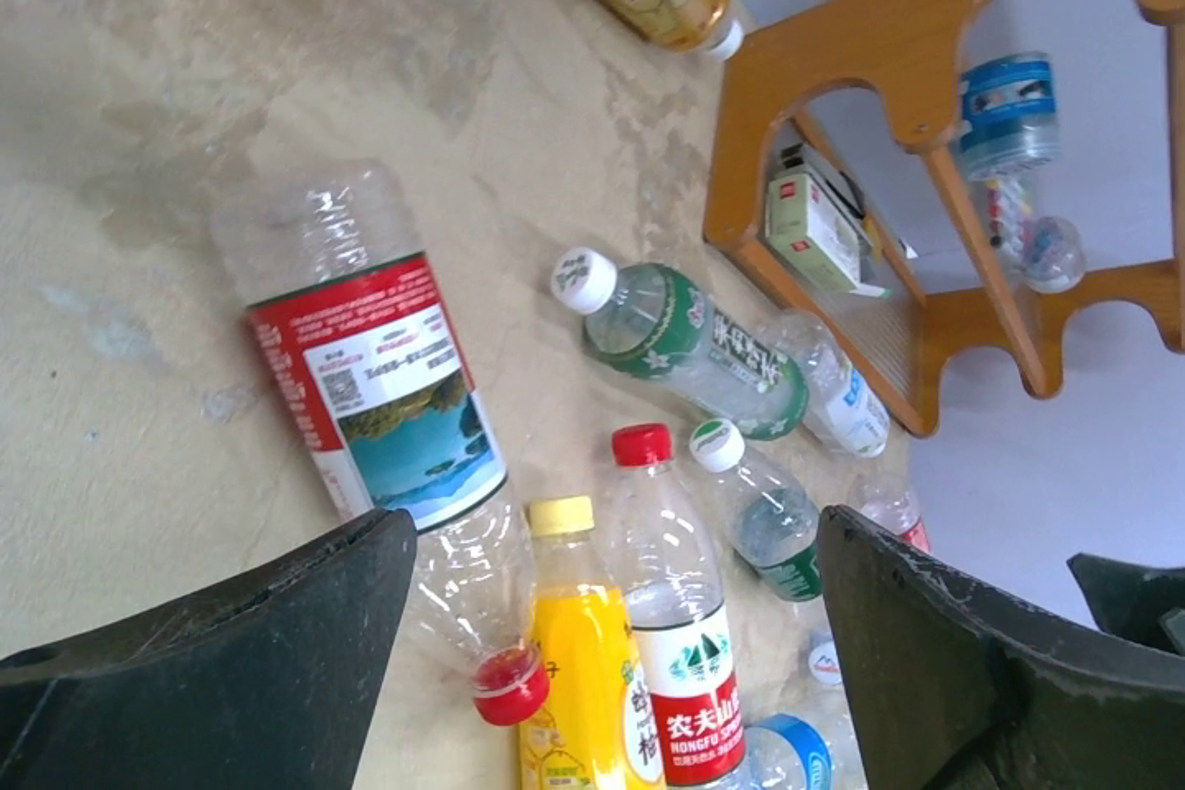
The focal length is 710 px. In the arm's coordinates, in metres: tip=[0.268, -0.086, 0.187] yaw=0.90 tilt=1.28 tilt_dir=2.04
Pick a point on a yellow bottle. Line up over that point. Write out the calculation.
Yellow bottle: pixel (588, 741)
Going straight down, the gripper lands at: (229, 530)
Offset right in the picture ≈ 0.140 m
Offset up in the picture ≈ -0.088 m
Picture right, in the arm's axes = (cos(yaw), sin(yaw)) = (cos(0.90), sin(0.90)) = (0.622, 0.783)
Picture up, in the arm's axes = (-sin(yaw), cos(yaw)) = (-0.783, 0.622)
Move = offset right × picture right + offset up × picture up = 0.140 × (0.622, 0.783) + (-0.088) × (-0.783, 0.622) = (0.156, 0.055) m
Goal = tip + move = (0.268, -0.086) + (0.156, 0.055) = (0.424, -0.031) m
Length of the move = √(0.156² + 0.055²) = 0.165 m
Lined up already (within 0.02 m)? 0.165 ≥ 0.02, so no
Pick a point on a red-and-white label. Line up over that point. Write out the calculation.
Red-and-white label: pixel (688, 662)
Going straight down, the gripper lands at: (229, 530)
Offset right in the picture ≈ 0.211 m
Offset up in the picture ≈ -0.062 m
Picture right, in the arm's axes = (cos(yaw), sin(yaw)) = (cos(0.90), sin(0.90)) = (0.622, 0.783)
Picture up, in the arm's axes = (-sin(yaw), cos(yaw)) = (-0.783, 0.622)
Move = offset right × picture right + offset up × picture up = 0.211 × (0.622, 0.783) + (-0.062) × (-0.783, 0.622) = (0.180, 0.127) m
Goal = tip + move = (0.268, -0.086) + (0.180, 0.127) = (0.448, 0.041) m
Length of the move = √(0.180² + 0.127²) = 0.220 m
Lined up already (within 0.02 m)? 0.220 ≥ 0.02, so no
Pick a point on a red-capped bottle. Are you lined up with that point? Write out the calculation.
Red-capped bottle: pixel (665, 566)
Going straight down, the gripper lands at: (229, 530)
Offset right in the picture ≈ 0.196 m
Offset up in the picture ≈ -0.013 m
Picture right, in the arm's axes = (cos(yaw), sin(yaw)) = (cos(0.90), sin(0.90)) = (0.622, 0.783)
Picture up, in the arm's axes = (-sin(yaw), cos(yaw)) = (-0.783, 0.622)
Move = offset right × picture right + offset up × picture up = 0.196 × (0.622, 0.783) + (-0.013) × (-0.783, 0.622) = (0.132, 0.145) m
Goal = tip + move = (0.268, -0.086) + (0.132, 0.145) = (0.400, 0.059) m
Length of the move = √(0.132² + 0.145²) = 0.196 m
Lined up (within 0.02 m)? 0.196 ≥ 0.02, so no
